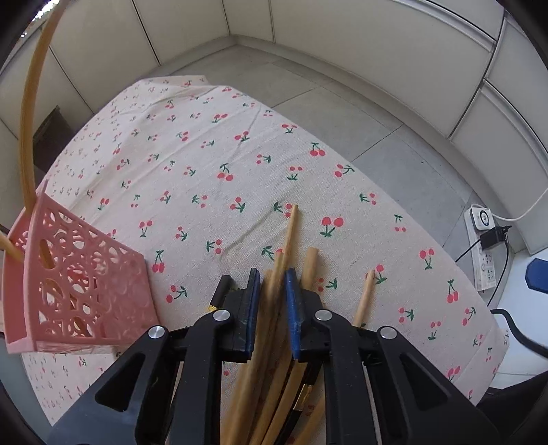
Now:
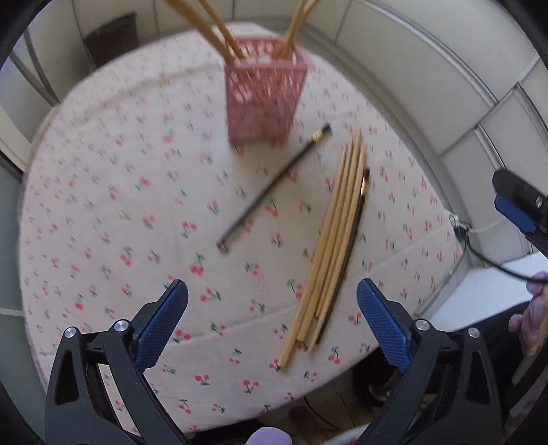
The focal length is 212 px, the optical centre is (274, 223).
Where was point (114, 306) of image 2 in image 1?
out of view
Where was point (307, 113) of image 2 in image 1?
[189, 255]
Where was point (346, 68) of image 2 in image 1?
[299, 67]
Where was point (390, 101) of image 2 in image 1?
[363, 87]
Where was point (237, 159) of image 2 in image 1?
hidden
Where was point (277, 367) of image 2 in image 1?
out of view
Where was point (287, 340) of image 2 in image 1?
out of view
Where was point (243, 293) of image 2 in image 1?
out of view
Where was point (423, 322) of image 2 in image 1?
on the gripper
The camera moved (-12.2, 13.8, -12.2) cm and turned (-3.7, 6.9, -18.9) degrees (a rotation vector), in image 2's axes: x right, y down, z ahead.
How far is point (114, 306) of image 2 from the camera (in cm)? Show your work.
Same point in image 1: out of view, so can't triangulate
Depth ≈ 14.7 cm
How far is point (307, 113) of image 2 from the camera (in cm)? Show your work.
Same point in image 1: (189, 255)
Lens distortion: too large to triangulate
Depth ≈ 25.3 cm
